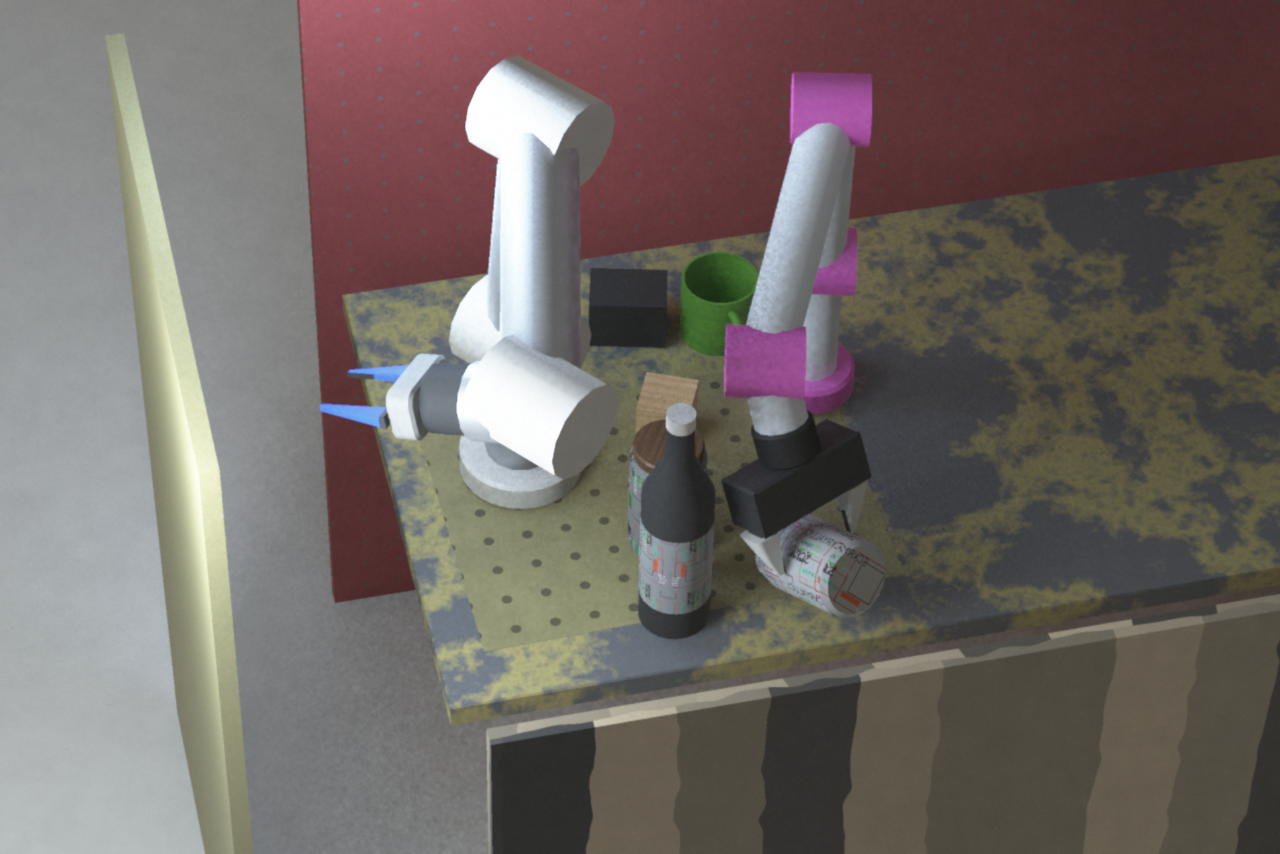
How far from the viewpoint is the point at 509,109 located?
12.578 feet

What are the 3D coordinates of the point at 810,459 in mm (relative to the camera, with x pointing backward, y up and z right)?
(-3924, -33, 174)

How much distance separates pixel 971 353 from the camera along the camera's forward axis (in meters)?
4.332

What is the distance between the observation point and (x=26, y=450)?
5157 mm

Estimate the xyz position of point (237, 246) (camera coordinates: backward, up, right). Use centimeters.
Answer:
(-544.1, 25.6, -57.1)

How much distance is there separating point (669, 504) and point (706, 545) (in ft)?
0.262

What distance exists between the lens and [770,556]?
395.5 cm

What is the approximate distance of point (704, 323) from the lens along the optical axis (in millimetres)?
4289

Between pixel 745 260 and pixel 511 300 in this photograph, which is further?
pixel 745 260

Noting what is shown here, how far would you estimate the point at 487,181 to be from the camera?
4.511 metres

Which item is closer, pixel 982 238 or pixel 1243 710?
pixel 1243 710

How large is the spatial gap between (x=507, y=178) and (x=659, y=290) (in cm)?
51.9

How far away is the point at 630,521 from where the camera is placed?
408.5cm

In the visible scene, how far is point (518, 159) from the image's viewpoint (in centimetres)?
381.1

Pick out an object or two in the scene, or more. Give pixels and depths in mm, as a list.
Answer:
- box (628, 307): 4283 mm
- mug (715, 299): 4373 mm

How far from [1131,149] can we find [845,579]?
999mm

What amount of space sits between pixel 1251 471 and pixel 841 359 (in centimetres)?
46.8
